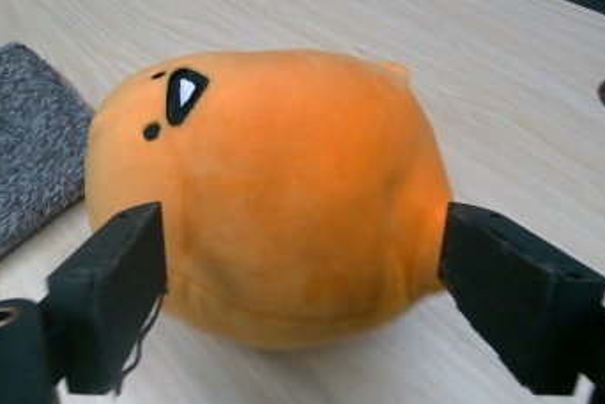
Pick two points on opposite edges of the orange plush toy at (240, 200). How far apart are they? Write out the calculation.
Real size ~ 11.0 cm
Edges: (87, 200), (450, 200)
Apparent size = 450 - 87 = 363 px
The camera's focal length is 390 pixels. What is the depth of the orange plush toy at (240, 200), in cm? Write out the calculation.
Depth = focal length * real size / apparent size = 390 * 11.0 / 363 = 11.8 cm
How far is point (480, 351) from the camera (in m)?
0.173
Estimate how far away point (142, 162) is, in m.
0.123
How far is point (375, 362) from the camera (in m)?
0.173
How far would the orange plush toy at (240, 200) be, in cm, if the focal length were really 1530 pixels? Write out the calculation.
Depth = focal length * real size / apparent size = 1530 * 11.0 / 363 = 46.4 cm
